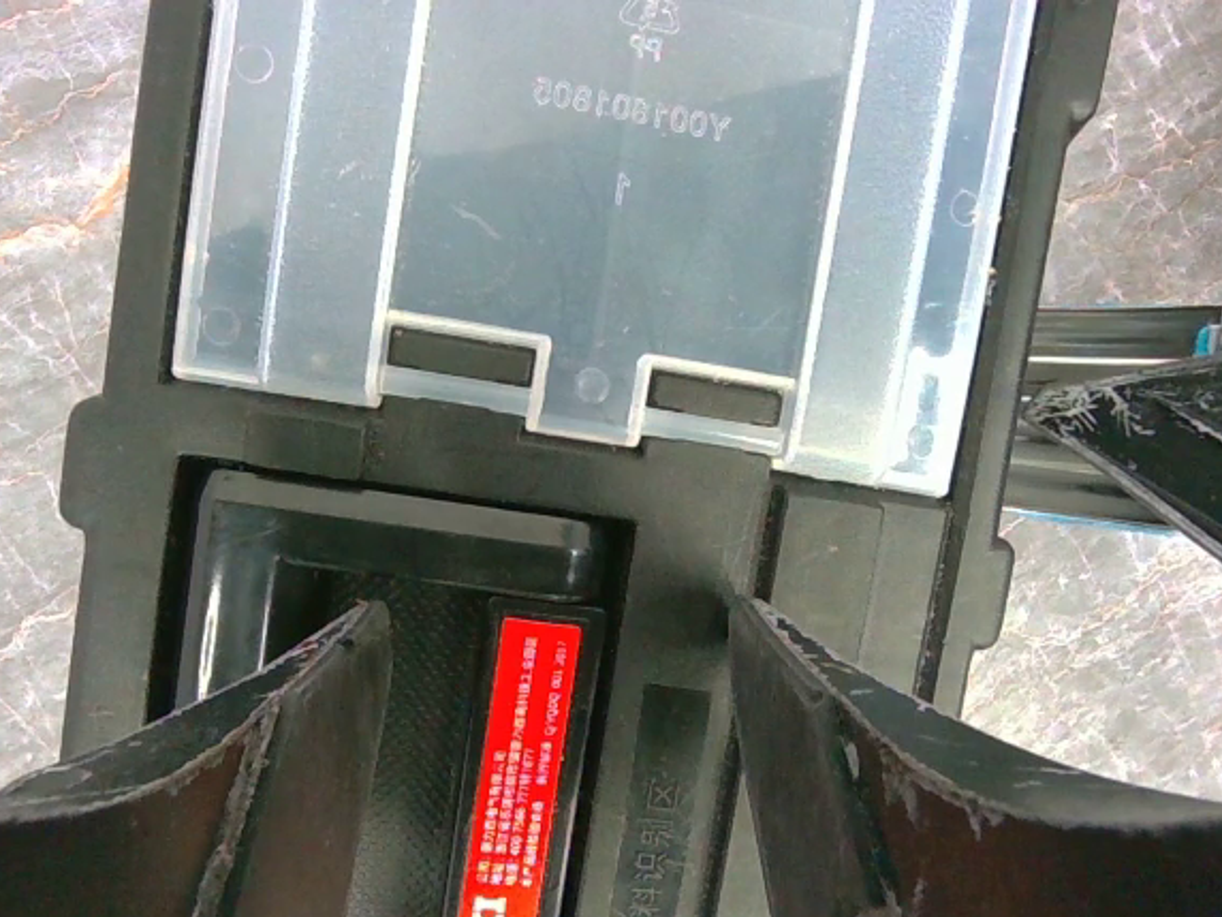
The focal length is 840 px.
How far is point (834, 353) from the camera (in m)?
0.15
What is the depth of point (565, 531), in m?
0.15
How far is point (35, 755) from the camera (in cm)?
33.9
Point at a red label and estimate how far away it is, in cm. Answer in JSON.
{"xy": [537, 653], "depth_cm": 14.7}
